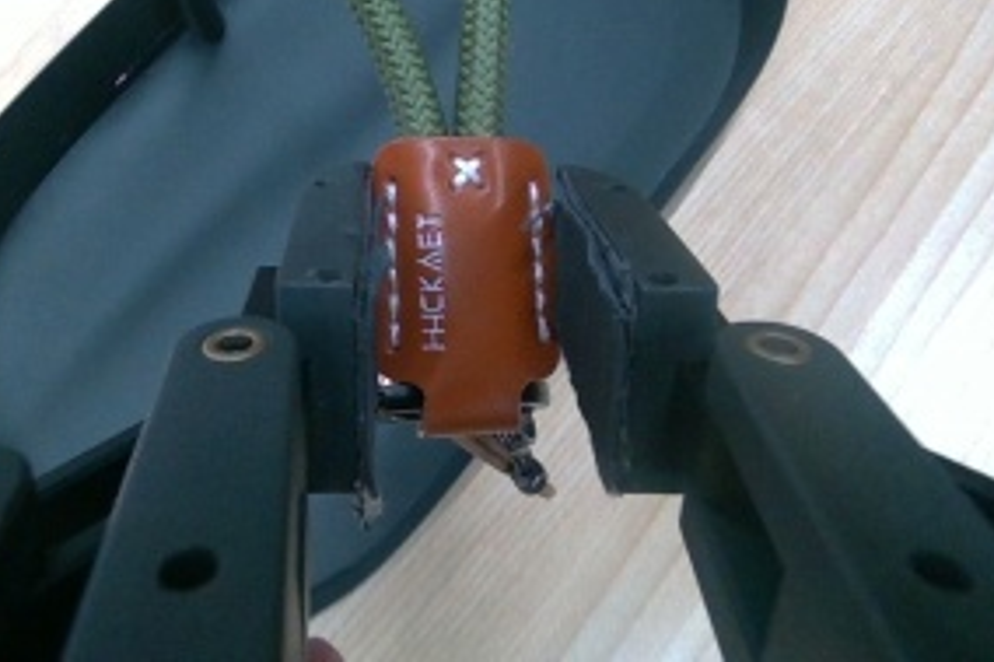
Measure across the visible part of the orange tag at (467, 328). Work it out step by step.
Physical size ≈ 3.8 cm
Edge pixels: (460, 136), (471, 434)
Size in pixels = √((471 − 460)² + (434 − 136)²) = 298 px
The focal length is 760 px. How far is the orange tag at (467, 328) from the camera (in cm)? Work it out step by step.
Distance = focal length × physical size ÷ size in pixels = 760 × 3.8 ÷ 298 = 9.7 cm
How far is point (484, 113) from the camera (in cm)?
10.0
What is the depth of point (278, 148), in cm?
23.3
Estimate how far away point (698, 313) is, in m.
0.078
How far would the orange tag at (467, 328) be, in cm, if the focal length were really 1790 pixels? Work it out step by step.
Distance = focal length × physical size ÷ size in pixels = 1790 × 3.8 ÷ 298 = 22.8 cm
